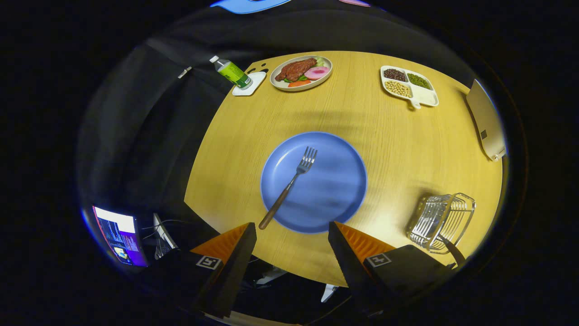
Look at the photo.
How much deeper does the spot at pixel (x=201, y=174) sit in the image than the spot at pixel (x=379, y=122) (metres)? 0.182 metres
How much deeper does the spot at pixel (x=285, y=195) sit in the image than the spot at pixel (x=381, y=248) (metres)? 0.198 metres
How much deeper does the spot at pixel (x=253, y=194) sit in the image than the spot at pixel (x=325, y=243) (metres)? 0.090 metres
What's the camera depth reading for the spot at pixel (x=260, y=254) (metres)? 0.284 metres
